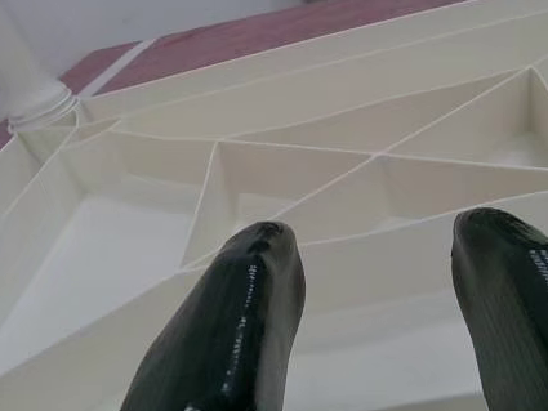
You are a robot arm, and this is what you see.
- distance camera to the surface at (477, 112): 20.0 cm
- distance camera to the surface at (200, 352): 6.4 cm
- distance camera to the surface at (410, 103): 21.5 cm
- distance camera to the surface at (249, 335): 6.6 cm
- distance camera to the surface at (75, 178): 28.0 cm
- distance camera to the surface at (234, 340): 6.4 cm
